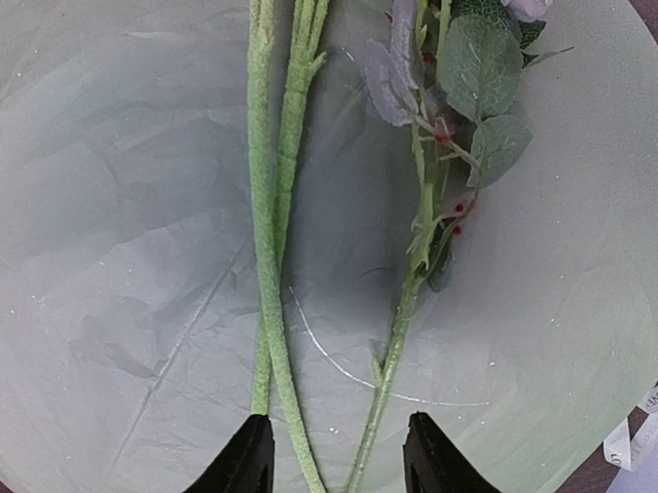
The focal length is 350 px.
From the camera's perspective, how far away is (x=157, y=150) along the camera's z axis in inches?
4.82

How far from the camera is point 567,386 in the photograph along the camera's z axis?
156 mm

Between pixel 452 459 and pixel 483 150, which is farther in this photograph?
pixel 483 150

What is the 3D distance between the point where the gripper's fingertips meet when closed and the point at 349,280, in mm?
61

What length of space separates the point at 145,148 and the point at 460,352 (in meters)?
0.161

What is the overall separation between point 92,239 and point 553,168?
212 mm

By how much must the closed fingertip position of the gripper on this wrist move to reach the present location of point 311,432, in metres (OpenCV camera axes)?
(-0.013, 0.035, 0.057)

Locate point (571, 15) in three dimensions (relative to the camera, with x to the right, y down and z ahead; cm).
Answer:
(13.5, -13.1, 13.6)

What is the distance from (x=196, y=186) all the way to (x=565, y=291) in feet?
0.586

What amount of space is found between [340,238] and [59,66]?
0.491 ft

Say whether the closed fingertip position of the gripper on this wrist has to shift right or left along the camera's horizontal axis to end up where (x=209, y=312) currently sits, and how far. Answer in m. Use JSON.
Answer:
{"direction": "left", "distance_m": 0.053}

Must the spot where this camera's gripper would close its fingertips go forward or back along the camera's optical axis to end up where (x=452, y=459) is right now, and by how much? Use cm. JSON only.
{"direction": "back", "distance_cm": 2.8}

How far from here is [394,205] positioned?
0.445 feet

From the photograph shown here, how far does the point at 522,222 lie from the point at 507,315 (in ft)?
0.144

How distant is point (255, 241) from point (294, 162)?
0.034 meters

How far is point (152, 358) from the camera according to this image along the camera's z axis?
0.444 ft

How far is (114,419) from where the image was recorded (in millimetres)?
137

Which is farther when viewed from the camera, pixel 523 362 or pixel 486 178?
pixel 523 362

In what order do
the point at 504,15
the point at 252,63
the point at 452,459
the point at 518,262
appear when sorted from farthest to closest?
the point at 518,262, the point at 252,63, the point at 504,15, the point at 452,459

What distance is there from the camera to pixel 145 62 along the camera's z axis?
11.5 centimetres

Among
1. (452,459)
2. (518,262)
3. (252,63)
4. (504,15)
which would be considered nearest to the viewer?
(452,459)

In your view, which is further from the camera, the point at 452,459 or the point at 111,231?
the point at 111,231

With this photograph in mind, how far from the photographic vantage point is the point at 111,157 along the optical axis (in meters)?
0.119

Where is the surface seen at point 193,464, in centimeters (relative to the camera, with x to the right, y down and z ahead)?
(-7.3, 11.5, 14.7)

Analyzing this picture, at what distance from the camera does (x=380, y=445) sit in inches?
6.08

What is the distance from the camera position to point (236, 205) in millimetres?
131

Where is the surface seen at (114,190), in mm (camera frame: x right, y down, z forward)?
(-90, -22, 122)
